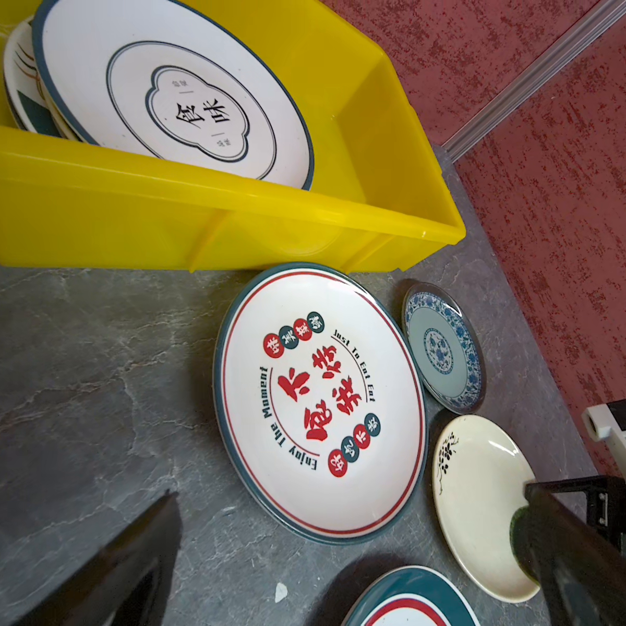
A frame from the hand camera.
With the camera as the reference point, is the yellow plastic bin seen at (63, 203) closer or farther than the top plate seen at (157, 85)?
Closer

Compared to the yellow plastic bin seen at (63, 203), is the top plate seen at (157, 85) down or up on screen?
Up

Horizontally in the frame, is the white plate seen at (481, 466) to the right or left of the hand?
Right

